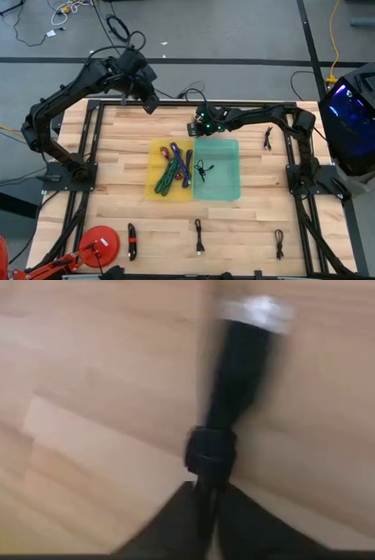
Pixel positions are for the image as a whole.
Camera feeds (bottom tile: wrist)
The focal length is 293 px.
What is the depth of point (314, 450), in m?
0.103
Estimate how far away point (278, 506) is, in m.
0.107
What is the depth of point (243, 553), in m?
0.075
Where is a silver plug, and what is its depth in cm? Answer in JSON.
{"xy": [255, 311], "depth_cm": 11.2}
